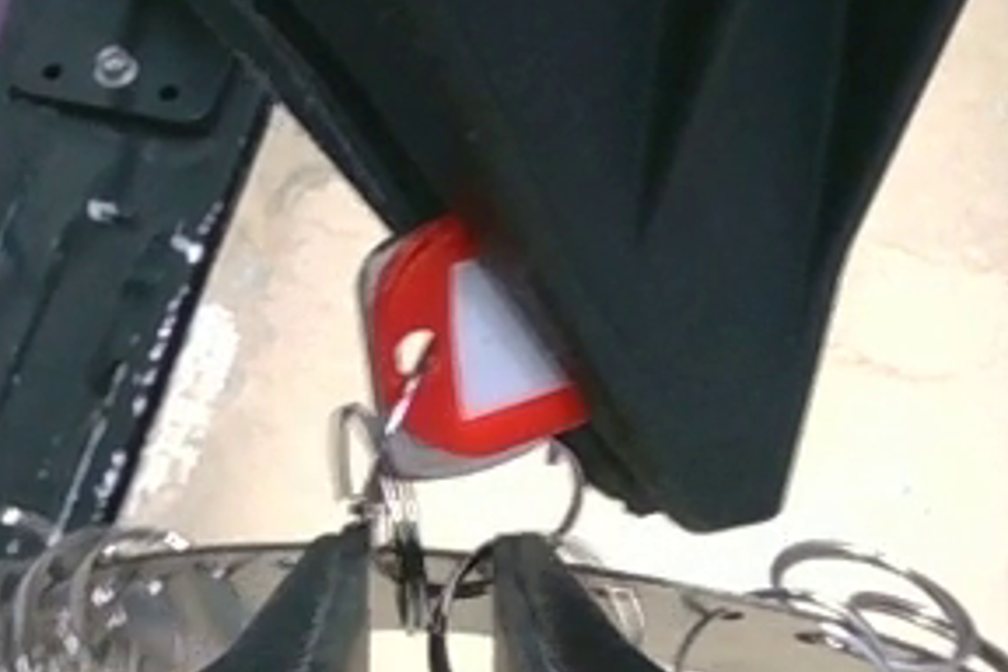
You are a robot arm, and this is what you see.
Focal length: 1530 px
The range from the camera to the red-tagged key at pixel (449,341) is 12.8 cm.
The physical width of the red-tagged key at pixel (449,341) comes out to 1.4 cm.
